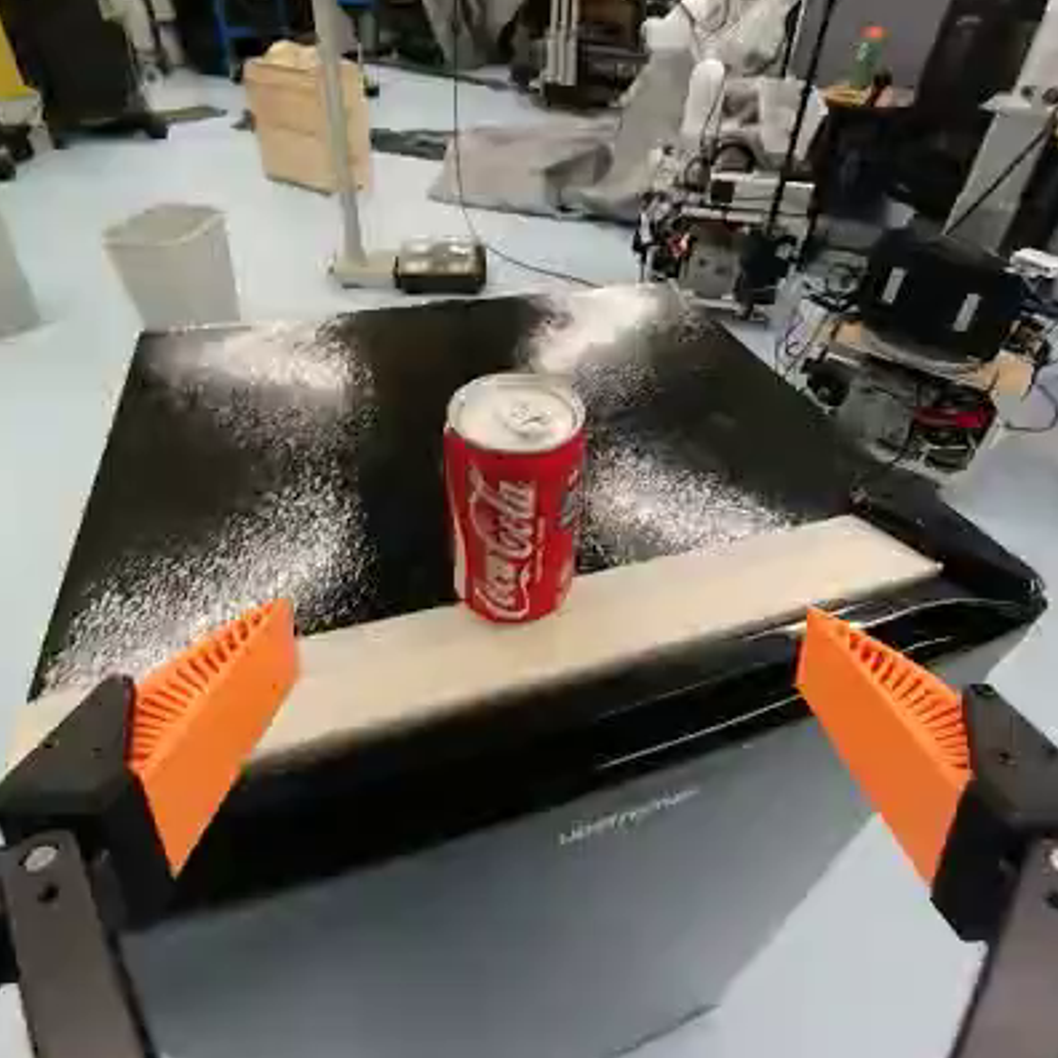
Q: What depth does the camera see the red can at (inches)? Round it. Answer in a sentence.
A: That's 10 inches.
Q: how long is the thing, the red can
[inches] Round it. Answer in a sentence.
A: It's about 5 inches long.
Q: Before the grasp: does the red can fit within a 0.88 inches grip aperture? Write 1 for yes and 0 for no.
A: 0
